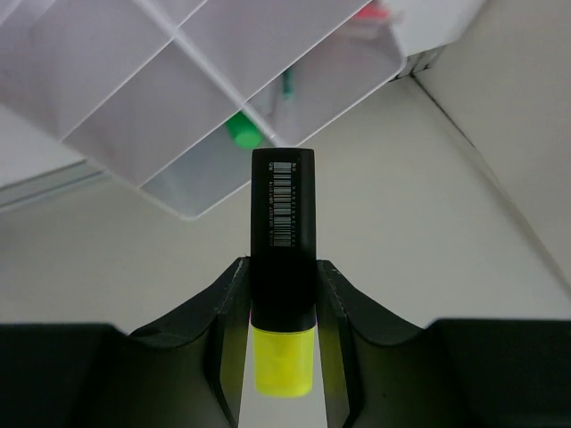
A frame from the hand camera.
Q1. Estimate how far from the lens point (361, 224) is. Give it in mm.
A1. 504

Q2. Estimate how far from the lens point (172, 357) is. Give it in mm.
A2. 48

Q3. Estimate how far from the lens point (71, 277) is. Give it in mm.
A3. 436

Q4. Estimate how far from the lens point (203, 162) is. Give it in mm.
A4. 274

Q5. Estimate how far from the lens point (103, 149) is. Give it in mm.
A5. 230

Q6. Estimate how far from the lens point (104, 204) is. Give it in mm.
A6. 469

